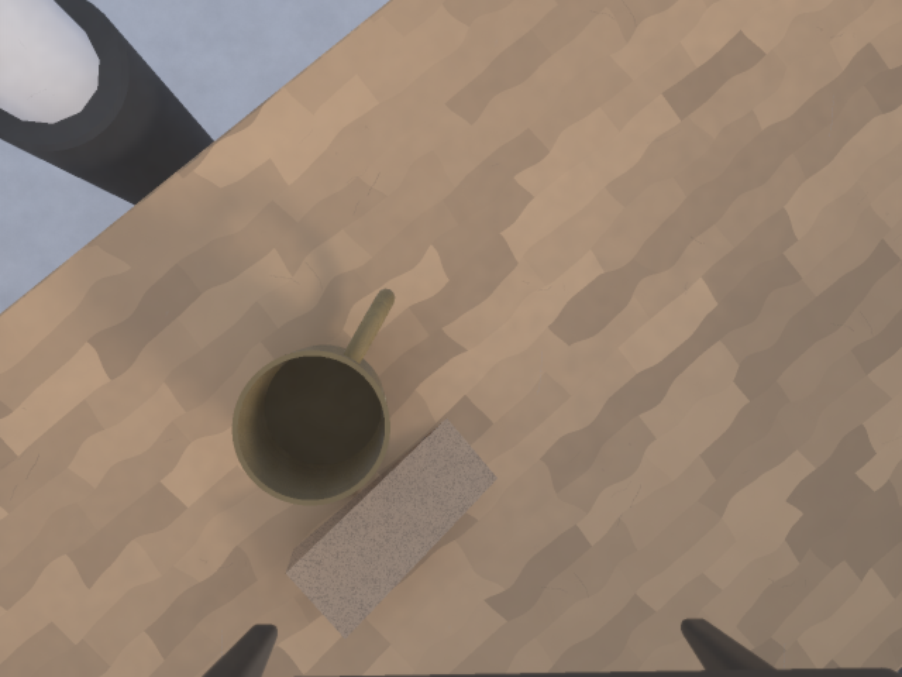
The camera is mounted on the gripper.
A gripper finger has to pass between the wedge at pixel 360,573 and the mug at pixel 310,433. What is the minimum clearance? roughly 0.7 inches
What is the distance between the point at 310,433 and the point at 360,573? roughly 3.4 inches
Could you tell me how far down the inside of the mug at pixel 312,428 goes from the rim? roughly 3.1 inches
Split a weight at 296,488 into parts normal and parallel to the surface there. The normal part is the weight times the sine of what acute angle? roughly 0°
